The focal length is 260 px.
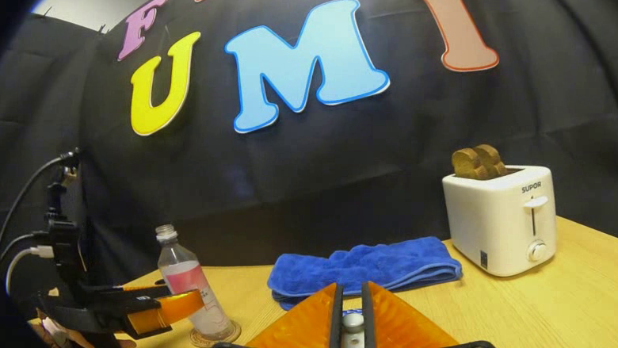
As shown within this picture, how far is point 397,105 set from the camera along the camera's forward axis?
0.465 m

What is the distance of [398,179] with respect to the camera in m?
0.471

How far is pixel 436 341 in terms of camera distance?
6.7 cm

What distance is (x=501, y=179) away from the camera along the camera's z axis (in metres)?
0.254

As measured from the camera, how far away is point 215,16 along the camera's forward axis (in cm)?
58.8

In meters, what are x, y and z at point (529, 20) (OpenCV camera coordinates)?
(0.555, -0.481, 0.349)

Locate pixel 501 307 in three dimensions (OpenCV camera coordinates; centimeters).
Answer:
(20.6, 17.1, 18.3)

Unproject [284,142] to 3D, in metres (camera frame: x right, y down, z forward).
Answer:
(-0.053, -0.075, 0.523)

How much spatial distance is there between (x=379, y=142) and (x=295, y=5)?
18.32 inches

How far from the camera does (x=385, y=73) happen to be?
46.4 cm

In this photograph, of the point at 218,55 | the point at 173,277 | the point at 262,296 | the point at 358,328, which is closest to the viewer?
the point at 358,328

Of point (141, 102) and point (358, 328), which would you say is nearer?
point (358, 328)

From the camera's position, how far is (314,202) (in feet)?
1.695

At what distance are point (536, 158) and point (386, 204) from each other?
0.379 m

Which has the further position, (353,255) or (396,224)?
(396,224)

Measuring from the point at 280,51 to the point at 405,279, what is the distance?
57.3cm

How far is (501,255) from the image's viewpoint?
23.4 cm

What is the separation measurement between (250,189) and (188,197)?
0.189m

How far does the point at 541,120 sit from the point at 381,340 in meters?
0.630

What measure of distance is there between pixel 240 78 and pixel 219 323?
54.9 centimetres

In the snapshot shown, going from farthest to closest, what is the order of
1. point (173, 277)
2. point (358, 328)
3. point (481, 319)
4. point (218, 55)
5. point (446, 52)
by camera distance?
point (218, 55) > point (446, 52) > point (173, 277) > point (481, 319) > point (358, 328)

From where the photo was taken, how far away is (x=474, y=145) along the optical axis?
0.436 metres

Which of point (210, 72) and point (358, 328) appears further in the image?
point (210, 72)
